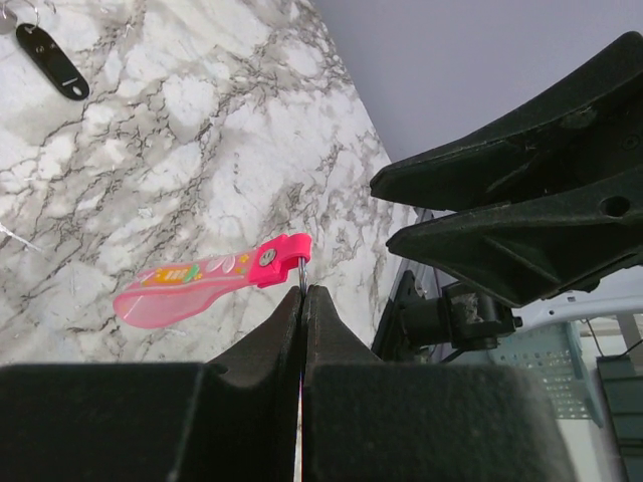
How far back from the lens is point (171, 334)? 26.5 cm.
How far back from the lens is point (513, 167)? 18.4 cm.
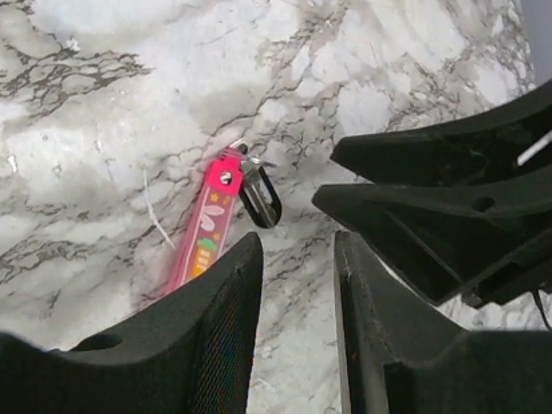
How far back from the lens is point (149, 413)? 5.5 cm.
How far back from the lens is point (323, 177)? 34.0 cm.
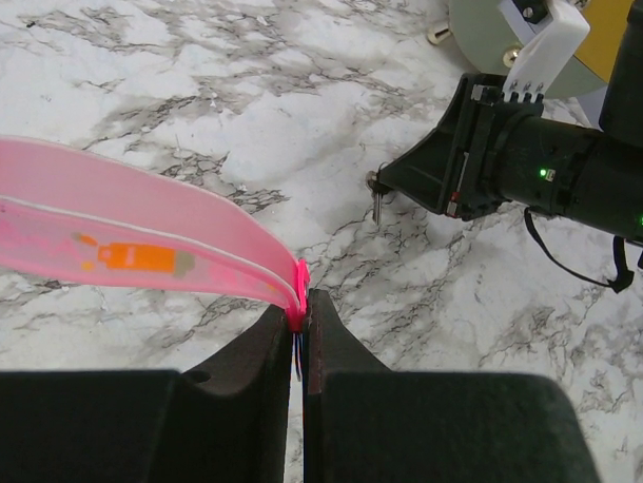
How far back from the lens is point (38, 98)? 26.8 cm.
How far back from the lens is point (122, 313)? 24.4 cm.
